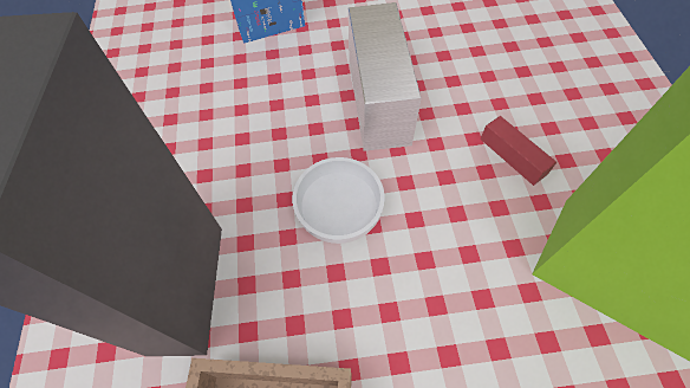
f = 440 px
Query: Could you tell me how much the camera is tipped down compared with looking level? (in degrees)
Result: Approximately 62°.
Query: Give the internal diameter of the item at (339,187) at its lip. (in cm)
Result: Approximately 6.1 cm.
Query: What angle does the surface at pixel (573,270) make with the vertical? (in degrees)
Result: Approximately 0°.
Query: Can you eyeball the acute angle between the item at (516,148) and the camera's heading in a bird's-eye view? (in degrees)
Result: Approximately 35°.
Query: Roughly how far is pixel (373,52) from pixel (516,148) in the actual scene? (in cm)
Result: Approximately 12.8 cm.
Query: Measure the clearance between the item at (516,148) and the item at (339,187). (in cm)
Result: Approximately 9.5 cm.
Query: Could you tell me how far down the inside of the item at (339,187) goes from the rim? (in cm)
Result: Approximately 1.4 cm.
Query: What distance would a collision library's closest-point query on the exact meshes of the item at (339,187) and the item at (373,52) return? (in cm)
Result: Approximately 2.1 cm.
